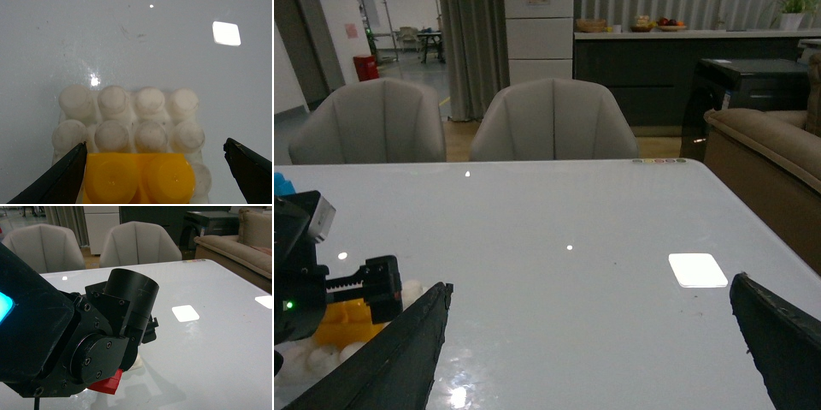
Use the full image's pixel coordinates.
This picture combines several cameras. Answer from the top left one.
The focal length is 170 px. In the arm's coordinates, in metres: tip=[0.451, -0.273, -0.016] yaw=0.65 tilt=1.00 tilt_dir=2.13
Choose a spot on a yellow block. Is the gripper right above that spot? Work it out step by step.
Yellow block: at (140, 178)
Where the gripper would land: (144, 146)
Gap right in the image ≈ -0.007 m
Gap up in the image ≈ -0.022 m
Image right, in the arm's axes = (cos(yaw), sin(yaw)) = (cos(0.65), sin(0.65)) = (0.796, 0.605)
Image up, in the arm's axes = (-sin(yaw), cos(yaw)) = (-0.605, 0.796)
Move = gap right × image right + gap up × image up = -0.007 × (0.796, 0.605) + (-0.022) × (-0.605, 0.796) = (0.008, -0.022) m
Target = tip + move = (0.451, -0.273) + (0.008, -0.022) = (0.459, -0.295) m
Length of the move = √(0.008² + (-0.022)²) = 0.023 m
Lined up (within 0.02 m)? 0.023 ≥ 0.02, so no
